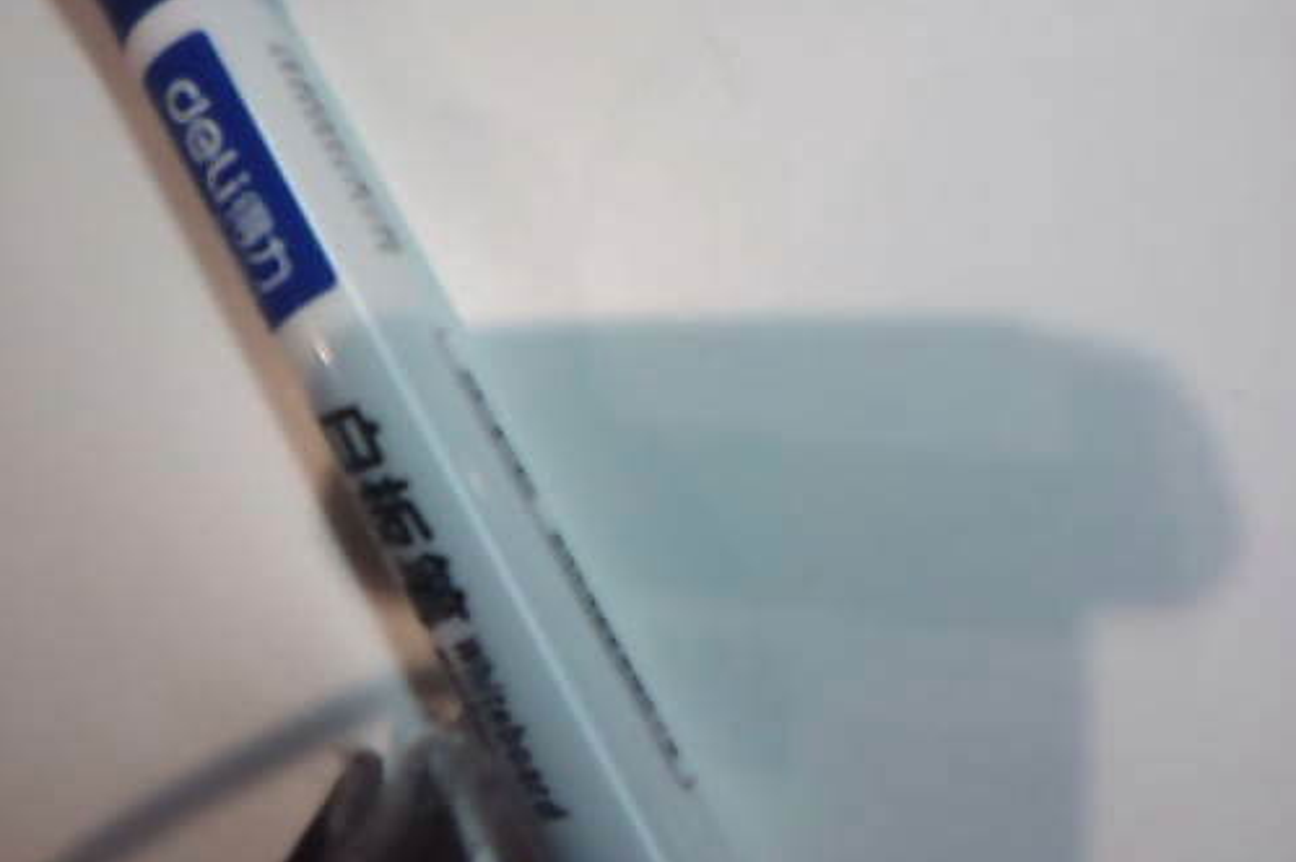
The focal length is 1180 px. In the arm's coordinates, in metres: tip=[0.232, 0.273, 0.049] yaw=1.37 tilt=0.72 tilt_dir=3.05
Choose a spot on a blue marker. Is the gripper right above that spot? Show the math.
Blue marker: at (258, 229)
Spot straight below the gripper: (430, 724)
Error right in the image ~ -0.015 m
Error up in the image ~ 0.045 m
Image right, in the arm's axes = (cos(yaw), sin(yaw)) = (cos(1.37), sin(1.37)) = (0.199, 0.980)
Image up, in the arm's axes = (-sin(yaw), cos(yaw)) = (-0.980, 0.199)
Move = error right * image right + error up * image up = -0.015 * (0.199, 0.980) + 0.045 * (-0.980, 0.199) = (-0.047, -0.006) m
Target = tip + move = (0.232, 0.273) + (-0.047, -0.006) = (0.185, 0.267) m
Length of the move = sqrt((-0.047)**2 + (-0.006)**2) = 0.047 m
Lined up (within 0.02 m)? 0.047 >= 0.02, so no
